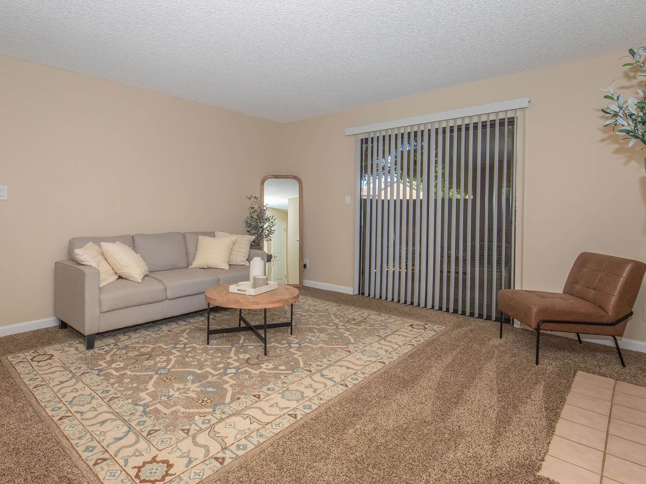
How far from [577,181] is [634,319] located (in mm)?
1363

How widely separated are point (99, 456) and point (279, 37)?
315 centimetres

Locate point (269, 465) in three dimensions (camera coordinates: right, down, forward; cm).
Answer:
(-25, 106, 175)

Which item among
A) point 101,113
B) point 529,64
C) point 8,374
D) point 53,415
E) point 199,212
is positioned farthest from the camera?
point 199,212

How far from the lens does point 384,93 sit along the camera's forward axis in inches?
180

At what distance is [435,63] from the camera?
359 cm

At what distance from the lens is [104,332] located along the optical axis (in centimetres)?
369

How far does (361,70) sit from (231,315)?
3.02 m

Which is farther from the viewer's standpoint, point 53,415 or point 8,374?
point 8,374

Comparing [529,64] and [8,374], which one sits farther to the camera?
[529,64]

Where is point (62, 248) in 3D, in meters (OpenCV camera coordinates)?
(-2.75, 0.07, 4.00)

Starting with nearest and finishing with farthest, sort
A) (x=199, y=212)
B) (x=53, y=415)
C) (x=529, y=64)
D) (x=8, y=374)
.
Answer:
(x=53, y=415) → (x=8, y=374) → (x=529, y=64) → (x=199, y=212)

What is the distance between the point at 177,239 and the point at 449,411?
3.67 meters

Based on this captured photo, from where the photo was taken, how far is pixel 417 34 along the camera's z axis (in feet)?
9.91

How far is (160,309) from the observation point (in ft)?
12.2

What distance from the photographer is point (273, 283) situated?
358cm

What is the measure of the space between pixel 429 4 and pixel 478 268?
8.82 ft

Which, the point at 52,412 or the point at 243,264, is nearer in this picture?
the point at 52,412

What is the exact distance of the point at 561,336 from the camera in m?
3.56

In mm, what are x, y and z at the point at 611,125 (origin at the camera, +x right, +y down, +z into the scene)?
(2180, -883, 2681)

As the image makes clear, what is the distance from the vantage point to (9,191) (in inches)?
144

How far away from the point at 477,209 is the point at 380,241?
1411mm

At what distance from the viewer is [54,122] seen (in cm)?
389
